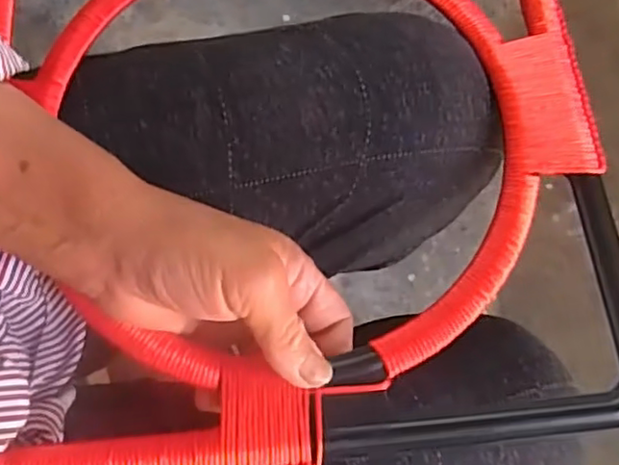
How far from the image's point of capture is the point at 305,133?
0.320 m

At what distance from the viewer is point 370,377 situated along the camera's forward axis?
0.301 m

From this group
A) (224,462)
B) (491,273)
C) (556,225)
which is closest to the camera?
(224,462)

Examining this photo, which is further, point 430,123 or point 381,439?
point 430,123

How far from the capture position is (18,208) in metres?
0.270

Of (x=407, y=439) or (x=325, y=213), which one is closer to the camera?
(x=407, y=439)

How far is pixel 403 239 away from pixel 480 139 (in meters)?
0.072

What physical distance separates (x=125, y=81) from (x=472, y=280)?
0.683ft

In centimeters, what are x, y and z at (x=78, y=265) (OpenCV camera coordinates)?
(-10.2, 1.4, 27.5)

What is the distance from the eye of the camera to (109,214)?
0.261 meters

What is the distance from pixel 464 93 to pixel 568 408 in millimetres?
162

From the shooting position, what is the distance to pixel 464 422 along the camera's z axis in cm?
29.7

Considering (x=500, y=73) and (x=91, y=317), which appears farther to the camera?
(x=500, y=73)

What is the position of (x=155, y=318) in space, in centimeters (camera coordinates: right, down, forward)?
(-7.1, 3.9, 29.0)

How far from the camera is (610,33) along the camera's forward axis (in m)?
0.855

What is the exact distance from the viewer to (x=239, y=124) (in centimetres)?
31.8

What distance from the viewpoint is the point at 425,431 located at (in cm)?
29.4

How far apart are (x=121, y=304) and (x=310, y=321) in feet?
0.295

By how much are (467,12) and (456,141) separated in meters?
0.083

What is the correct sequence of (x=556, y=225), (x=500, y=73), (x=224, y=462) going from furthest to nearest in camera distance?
(x=556, y=225)
(x=500, y=73)
(x=224, y=462)

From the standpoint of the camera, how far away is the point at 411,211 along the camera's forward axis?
0.348m

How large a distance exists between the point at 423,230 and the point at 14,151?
0.222 m

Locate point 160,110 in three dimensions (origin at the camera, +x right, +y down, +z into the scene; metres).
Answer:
(-0.077, -0.063, 0.317)
